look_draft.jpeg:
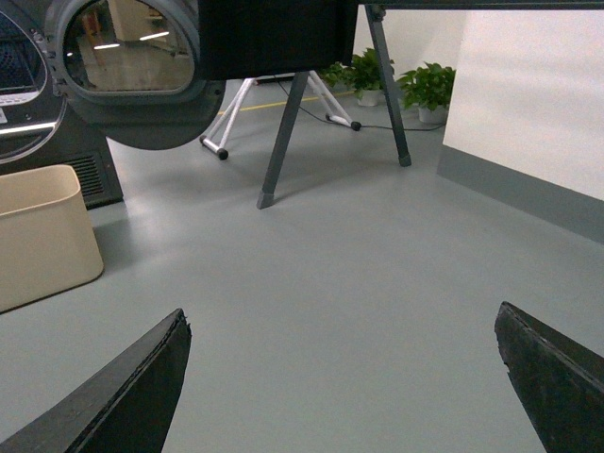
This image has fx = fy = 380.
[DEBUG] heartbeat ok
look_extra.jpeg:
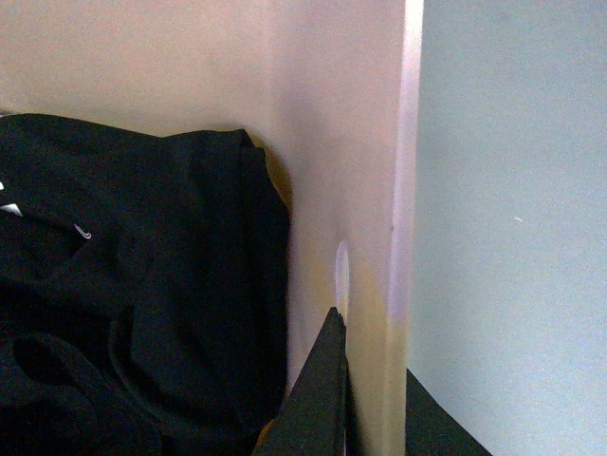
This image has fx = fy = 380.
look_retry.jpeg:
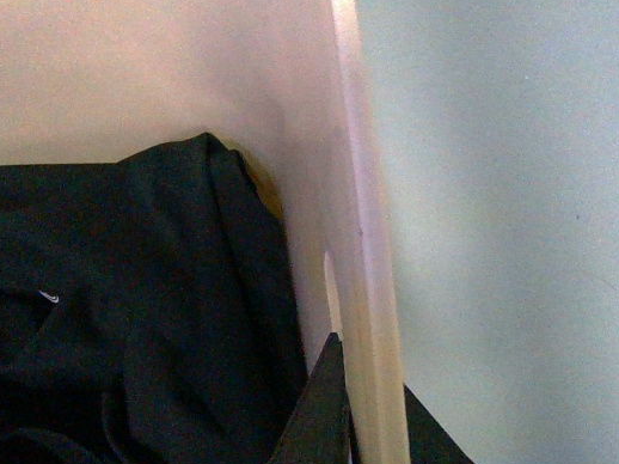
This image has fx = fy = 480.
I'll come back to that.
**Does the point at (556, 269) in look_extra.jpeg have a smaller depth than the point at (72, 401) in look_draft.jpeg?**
Nope.

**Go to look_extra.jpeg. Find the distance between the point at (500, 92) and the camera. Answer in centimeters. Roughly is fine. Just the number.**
39

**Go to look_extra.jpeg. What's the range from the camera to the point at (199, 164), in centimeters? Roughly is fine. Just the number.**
19

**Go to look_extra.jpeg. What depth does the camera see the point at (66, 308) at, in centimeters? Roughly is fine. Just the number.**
21

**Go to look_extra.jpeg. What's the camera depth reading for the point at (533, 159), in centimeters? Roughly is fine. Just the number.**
38

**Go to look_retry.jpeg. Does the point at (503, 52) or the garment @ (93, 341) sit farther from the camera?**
point at (503, 52)

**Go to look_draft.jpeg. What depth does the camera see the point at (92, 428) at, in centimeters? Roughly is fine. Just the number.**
6

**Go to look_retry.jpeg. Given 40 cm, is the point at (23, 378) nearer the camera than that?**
Yep.

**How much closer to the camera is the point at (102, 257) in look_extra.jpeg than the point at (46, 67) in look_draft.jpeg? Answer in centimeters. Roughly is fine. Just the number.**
95

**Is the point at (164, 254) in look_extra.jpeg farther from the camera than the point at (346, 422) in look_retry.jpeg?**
Yep.

